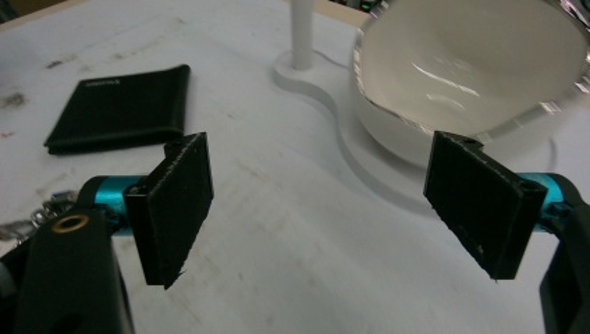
Find the depth of the spot at (x=370, y=227). (in metres) -> About 0.206 m
how much further is the spot at (x=208, y=59) than the spot at (x=352, y=174) from the cam
(in metres) -> About 0.110 m
Find the depth of the spot at (x=507, y=42). (in metres) -> About 0.197 m
Farther one, the spot at (x=536, y=164) or the spot at (x=124, y=100)? -> The spot at (x=124, y=100)
How far away does the spot at (x=188, y=274) sit from the point where this was shot (metres)? -> About 0.190 m
